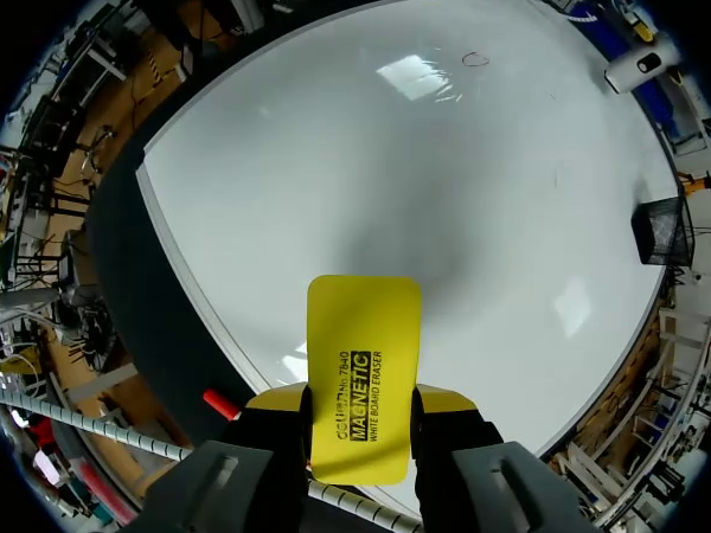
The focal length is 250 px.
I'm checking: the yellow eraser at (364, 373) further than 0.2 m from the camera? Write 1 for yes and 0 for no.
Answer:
0
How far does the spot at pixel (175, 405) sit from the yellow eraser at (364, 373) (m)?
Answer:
0.259 m
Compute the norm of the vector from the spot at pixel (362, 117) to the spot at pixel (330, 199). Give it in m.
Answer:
0.079 m
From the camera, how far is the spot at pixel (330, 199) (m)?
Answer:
0.186 m
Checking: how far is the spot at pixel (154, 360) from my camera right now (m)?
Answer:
0.196 m
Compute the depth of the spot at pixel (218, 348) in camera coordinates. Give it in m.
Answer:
0.191 m
